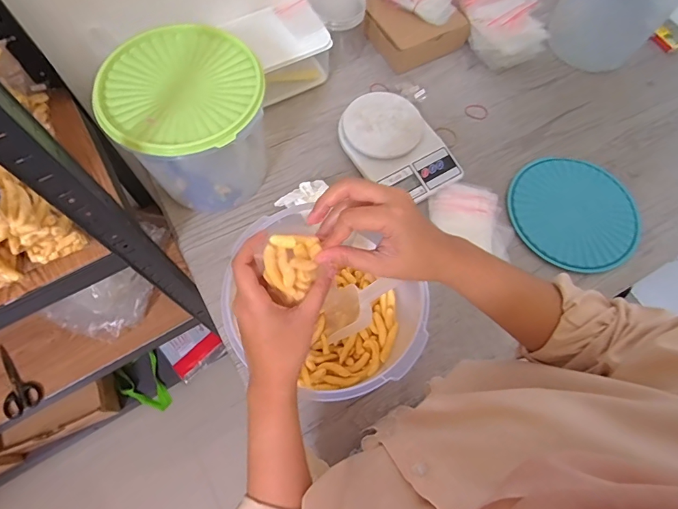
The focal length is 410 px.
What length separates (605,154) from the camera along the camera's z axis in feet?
2.43

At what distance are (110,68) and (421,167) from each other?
18.87 inches

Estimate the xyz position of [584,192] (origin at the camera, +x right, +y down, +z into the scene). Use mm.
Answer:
(416, -105, 695)

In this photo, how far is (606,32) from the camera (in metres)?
0.82

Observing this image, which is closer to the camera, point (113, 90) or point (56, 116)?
point (113, 90)

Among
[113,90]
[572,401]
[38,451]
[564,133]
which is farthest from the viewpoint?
[38,451]

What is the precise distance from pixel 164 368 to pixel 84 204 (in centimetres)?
87.5

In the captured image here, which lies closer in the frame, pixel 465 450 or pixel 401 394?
pixel 465 450

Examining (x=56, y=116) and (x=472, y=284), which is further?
(x=56, y=116)

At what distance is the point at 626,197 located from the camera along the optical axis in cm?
68.8

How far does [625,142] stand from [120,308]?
101.7cm

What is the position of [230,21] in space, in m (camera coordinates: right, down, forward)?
(-0.189, -0.403, 0.711)

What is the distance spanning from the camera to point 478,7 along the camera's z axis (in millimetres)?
764

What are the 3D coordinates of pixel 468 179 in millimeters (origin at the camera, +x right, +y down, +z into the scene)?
(216, -125, 686)

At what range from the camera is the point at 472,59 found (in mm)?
803

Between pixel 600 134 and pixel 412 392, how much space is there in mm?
584

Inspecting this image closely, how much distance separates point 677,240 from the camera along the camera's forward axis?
2.220 ft

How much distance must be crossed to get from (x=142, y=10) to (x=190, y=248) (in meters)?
0.38

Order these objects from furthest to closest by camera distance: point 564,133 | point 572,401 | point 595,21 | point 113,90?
point 595,21 > point 564,133 > point 113,90 > point 572,401

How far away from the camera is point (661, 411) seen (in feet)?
0.83

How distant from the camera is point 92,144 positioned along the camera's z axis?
0.59 m

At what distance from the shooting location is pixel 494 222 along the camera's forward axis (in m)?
0.66

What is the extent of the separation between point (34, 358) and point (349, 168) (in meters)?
0.75
